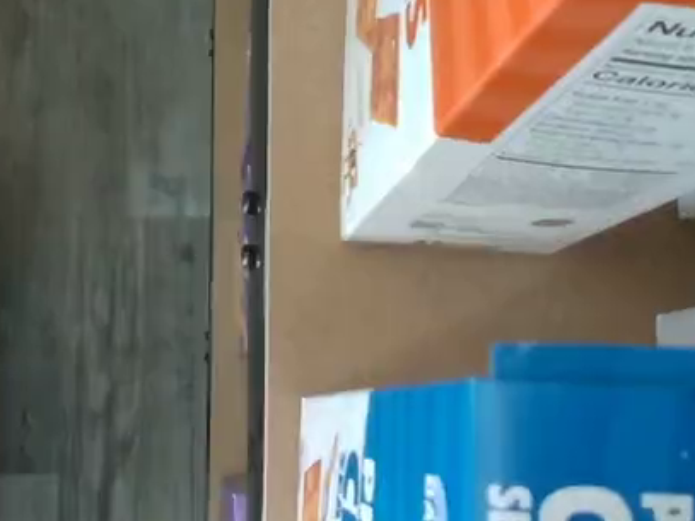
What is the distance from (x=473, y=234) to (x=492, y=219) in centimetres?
2.6

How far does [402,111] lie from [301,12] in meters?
0.120

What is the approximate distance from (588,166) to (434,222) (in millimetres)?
76

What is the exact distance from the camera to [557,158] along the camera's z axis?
0.699ft

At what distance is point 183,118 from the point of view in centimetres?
107.2

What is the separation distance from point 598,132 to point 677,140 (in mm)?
17

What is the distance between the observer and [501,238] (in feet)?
1.022

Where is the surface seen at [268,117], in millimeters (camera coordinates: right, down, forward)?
(-26, -48, 343)

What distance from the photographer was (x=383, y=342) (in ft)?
1.082

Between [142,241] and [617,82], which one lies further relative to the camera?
[142,241]

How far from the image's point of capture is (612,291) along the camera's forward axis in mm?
344

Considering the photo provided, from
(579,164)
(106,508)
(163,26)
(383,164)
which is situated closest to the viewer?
(579,164)

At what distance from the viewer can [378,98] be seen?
269mm

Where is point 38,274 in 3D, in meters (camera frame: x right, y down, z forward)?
(-0.301, 0.013, 1.026)

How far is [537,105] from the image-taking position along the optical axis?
0.181 m

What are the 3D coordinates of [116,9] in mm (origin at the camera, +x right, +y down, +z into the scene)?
(-238, -260, 1080)

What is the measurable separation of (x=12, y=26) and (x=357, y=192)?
0.860m

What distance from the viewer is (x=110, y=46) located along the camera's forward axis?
1.072 meters

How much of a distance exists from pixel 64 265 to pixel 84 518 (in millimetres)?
243

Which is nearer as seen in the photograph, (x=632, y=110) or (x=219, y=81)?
(x=632, y=110)

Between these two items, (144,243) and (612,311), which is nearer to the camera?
(612,311)

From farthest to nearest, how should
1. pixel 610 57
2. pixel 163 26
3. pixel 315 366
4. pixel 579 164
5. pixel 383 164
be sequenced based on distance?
pixel 163 26, pixel 315 366, pixel 383 164, pixel 579 164, pixel 610 57

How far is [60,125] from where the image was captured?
1.052 meters
